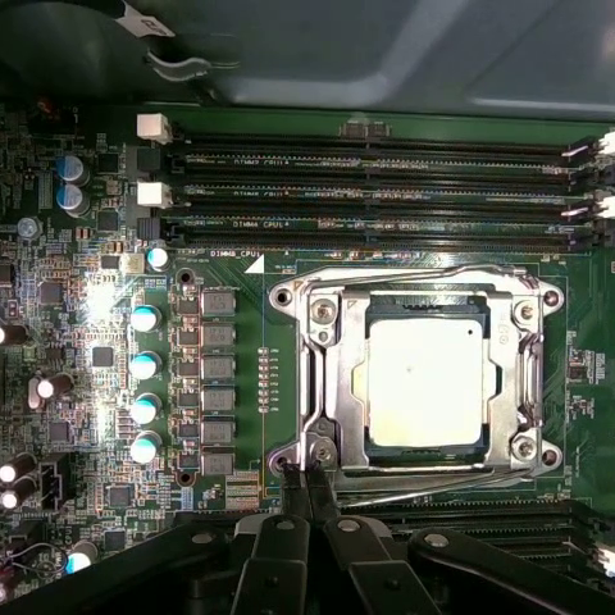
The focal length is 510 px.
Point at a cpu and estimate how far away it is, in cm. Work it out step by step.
Position in the image: (423, 383)
Endpoints: (424, 318), (424, 446)
Size in pixels = 446 − 318 = 128 px
Real size ≈ 4.3 cm
Depth = focal length × real size / size in pixels = 510 × 4.3 / 128 = 17.1 cm
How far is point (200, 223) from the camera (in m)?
0.169
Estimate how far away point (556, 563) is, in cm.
17.7
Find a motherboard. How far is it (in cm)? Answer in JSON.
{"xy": [63, 383], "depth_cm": 16.3}
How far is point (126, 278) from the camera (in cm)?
16.9
